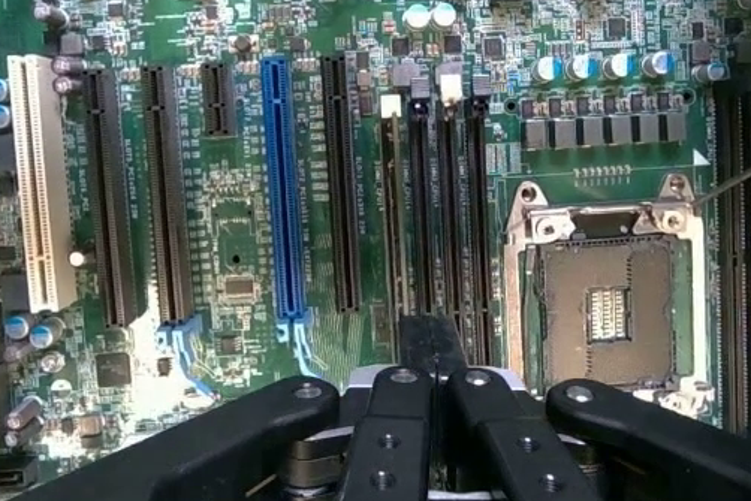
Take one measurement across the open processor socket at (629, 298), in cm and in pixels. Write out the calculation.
Physical span ≈ 7.7 cm
Edges: (506, 305), (705, 294)
Span in pixels = √((705 - 506)² + (305 - 294)²) = 199 px
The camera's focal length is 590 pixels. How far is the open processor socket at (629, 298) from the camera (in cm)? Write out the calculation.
Distance = focal length × physical span / span in pixels = 590 × 7.7 / 199 = 22.8 cm
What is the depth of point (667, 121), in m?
0.21
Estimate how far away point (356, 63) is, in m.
0.21
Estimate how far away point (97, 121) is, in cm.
20.2
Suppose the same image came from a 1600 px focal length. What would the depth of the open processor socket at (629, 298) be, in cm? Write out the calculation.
Distance = focal length × physical span / span in pixels = 1600 × 7.7 / 199 = 61.9 cm
